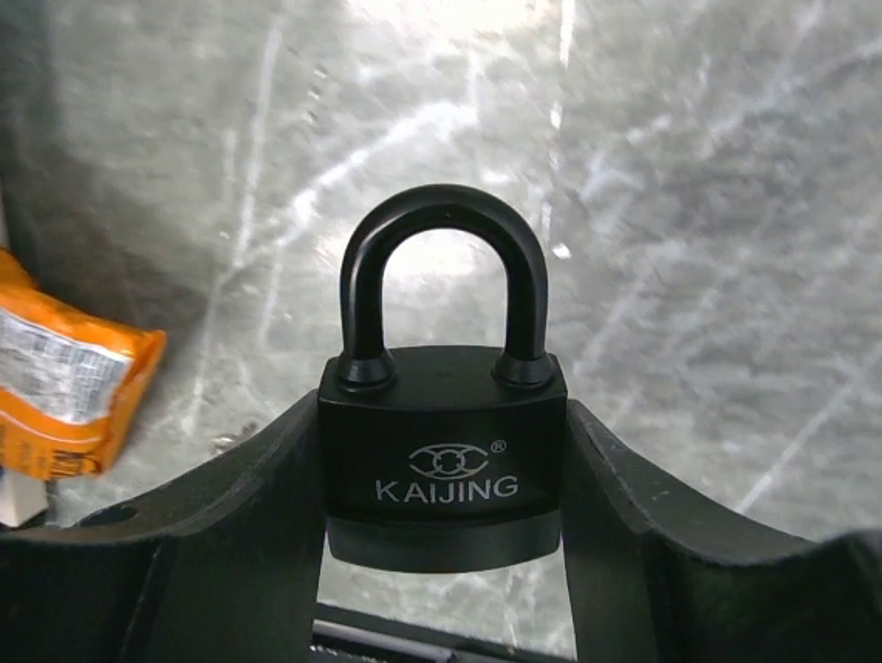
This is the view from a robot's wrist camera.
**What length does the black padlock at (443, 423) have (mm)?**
85

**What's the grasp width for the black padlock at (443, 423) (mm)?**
54

